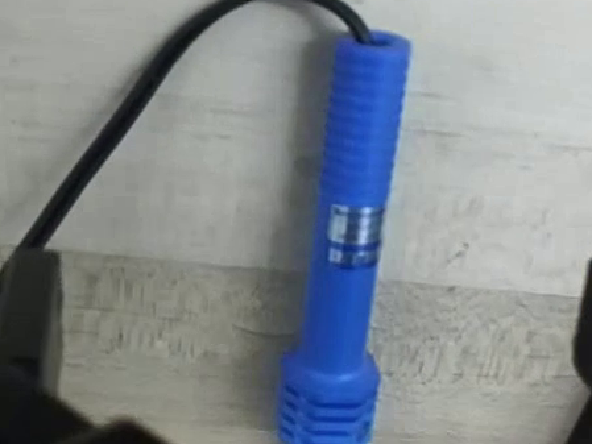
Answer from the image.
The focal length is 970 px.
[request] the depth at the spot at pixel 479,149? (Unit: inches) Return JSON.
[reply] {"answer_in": 9.9}
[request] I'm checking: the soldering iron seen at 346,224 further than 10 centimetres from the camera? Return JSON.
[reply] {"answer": true}
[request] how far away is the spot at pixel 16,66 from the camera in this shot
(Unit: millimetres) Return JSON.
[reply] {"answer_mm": 222}
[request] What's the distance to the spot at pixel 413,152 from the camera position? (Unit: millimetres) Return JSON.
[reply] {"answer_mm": 249}
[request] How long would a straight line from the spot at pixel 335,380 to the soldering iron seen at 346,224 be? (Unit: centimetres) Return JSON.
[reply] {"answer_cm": 4.5}
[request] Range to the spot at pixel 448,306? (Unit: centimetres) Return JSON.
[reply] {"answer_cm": 27.3}
